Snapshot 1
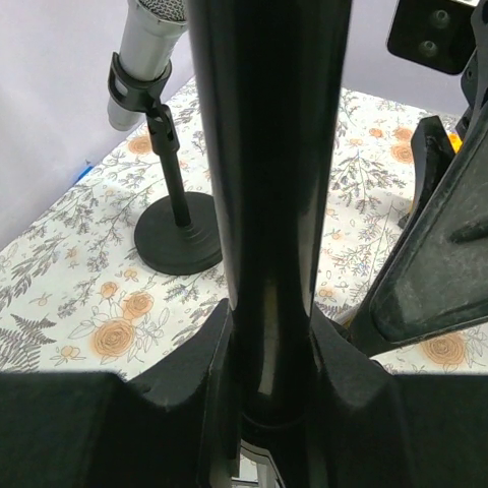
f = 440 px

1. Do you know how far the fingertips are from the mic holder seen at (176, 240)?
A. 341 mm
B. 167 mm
A
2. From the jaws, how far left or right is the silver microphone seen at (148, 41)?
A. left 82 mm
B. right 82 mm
A
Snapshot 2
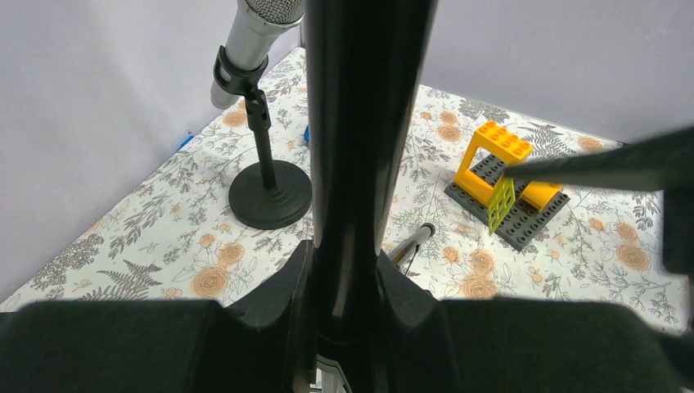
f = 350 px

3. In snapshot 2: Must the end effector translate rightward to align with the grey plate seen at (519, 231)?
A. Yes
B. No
A
